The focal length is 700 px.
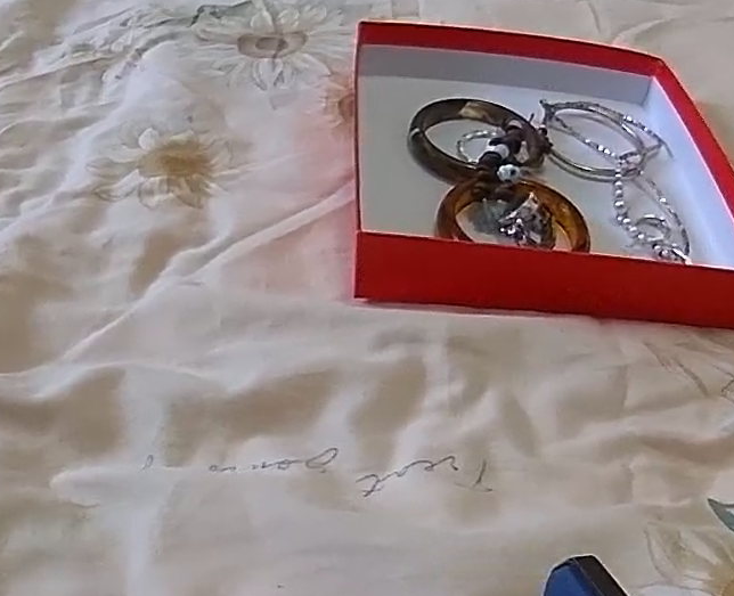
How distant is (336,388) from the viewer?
0.877 feet

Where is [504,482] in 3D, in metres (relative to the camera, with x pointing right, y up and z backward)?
(0.050, -0.064, -0.240)

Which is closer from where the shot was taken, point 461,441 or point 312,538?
point 312,538

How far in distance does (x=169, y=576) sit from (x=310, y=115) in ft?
0.95

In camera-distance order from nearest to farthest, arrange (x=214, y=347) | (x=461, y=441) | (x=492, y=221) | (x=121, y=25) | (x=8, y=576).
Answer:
(x=8, y=576) < (x=461, y=441) < (x=214, y=347) < (x=492, y=221) < (x=121, y=25)

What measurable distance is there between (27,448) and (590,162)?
332mm

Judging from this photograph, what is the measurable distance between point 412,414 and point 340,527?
0.184ft

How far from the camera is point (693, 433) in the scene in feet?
0.86

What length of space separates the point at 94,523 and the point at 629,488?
7.68 inches

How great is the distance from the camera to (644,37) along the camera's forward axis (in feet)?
1.64

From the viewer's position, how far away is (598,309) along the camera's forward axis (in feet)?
0.99

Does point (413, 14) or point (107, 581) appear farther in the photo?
point (413, 14)

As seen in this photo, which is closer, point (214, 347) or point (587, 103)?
point (214, 347)

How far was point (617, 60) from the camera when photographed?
43.1cm

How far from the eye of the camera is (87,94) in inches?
17.72

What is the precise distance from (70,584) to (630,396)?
8.81 inches

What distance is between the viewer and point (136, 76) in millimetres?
453

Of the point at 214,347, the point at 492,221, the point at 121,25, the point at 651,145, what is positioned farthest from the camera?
the point at 121,25

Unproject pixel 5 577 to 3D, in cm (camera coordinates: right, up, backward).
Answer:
(-12.0, -9.4, -20.1)

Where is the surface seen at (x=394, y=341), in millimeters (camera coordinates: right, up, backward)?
(11, -17, -282)

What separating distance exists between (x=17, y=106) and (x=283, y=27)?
8.03 inches

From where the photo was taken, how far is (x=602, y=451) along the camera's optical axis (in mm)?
253

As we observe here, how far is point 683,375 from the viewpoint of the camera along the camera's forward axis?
281 mm
